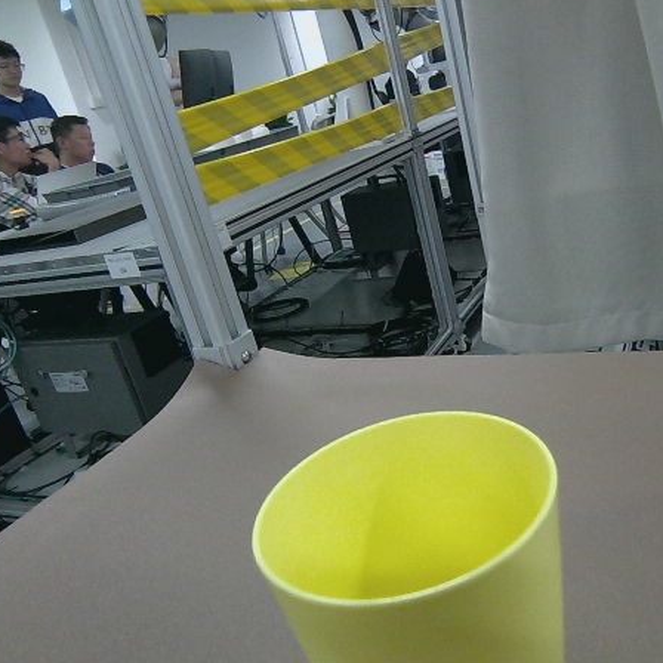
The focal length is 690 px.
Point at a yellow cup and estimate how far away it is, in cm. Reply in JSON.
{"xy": [406, 545], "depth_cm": 21.3}
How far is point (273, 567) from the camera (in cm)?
16.5
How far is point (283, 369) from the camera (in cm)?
48.9
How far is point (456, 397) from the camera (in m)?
0.405
